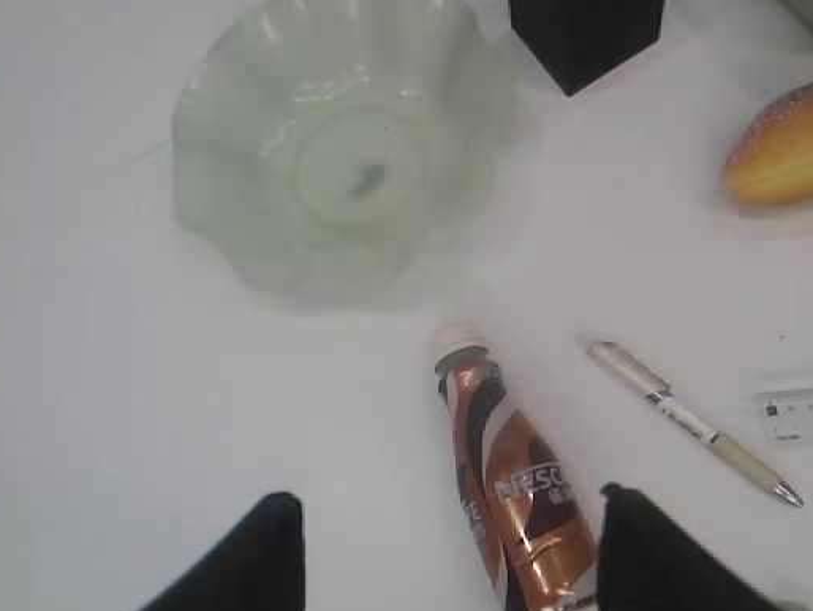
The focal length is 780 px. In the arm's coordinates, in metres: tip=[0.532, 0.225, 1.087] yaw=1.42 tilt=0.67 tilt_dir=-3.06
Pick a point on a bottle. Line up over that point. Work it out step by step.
Bottle: pixel (535, 540)
Going straight down, the gripper lands at: (544, 563)
Gap right in the image ≈ -0.005 m
Gap up in the image ≈ 0.010 m
Image right, in the arm's axes = (cos(yaw), sin(yaw)) = (cos(1.42), sin(1.42)) = (0.150, 0.989)
Image up, in the arm's axes = (-sin(yaw), cos(yaw)) = (-0.989, 0.150)
Move = gap right · image right + gap up · image up = -0.005 · (0.150, 0.989) + 0.010 · (-0.989, 0.150) = (-0.011, -0.003) m
Goal = tip + move = (0.532, 0.225) + (-0.011, -0.003) = (0.521, 0.222) m
Distance to move = √((-0.011)² + (-0.003)²) = 0.011 m
Lined up before the move (within 0.02 m)? 0.011 < 0.02, so yes
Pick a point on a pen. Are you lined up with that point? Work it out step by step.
Pen: pixel (636, 375)
Going straight down, the gripper lands at: (544, 563)
Gap right in the image ≈ 0.052 m
Gap up in the image ≈ 0.103 m
Image right, in the arm's axes = (cos(yaw), sin(yaw)) = (cos(1.42), sin(1.42)) = (0.150, 0.989)
Image up, in the arm's axes = (-sin(yaw), cos(yaw)) = (-0.989, 0.150)
Move = gap right · image right + gap up · image up = 0.052 · (0.150, 0.989) + 0.103 · (-0.989, 0.150) = (-0.094, 0.067) m
Goal = tip + move = (0.532, 0.225) + (-0.094, 0.067) = (0.438, 0.292) m
Distance to move = √((-0.094)² + 0.067²) = 0.115 m
Lined up (within 0.02 m)? 0.115 ≥ 0.02, so no
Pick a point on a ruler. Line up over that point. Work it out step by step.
Ruler: pixel (802, 415)
Going straight down, the gripper lands at: (544, 563)
Gap right in the image ≈ 0.139 m
Gap up in the image ≈ 0.080 m
Image right, in the arm's axes = (cos(yaw), sin(yaw)) = (cos(1.42), sin(1.42)) = (0.150, 0.989)
Image up, in the arm's axes = (-sin(yaw), cos(yaw)) = (-0.989, 0.150)
Move = gap right · image right + gap up · image up = 0.139 · (0.150, 0.989) + 0.080 · (-0.989, 0.150) = (-0.058, 0.149) m
Goal = tip + move = (0.532, 0.225) + (-0.058, 0.149) = (0.474, 0.374) m
Distance to move = √((-0.058)² + 0.149²) = 0.160 m
Lined up before the move (within 0.02 m)? 0.160 ≥ 0.02, so no
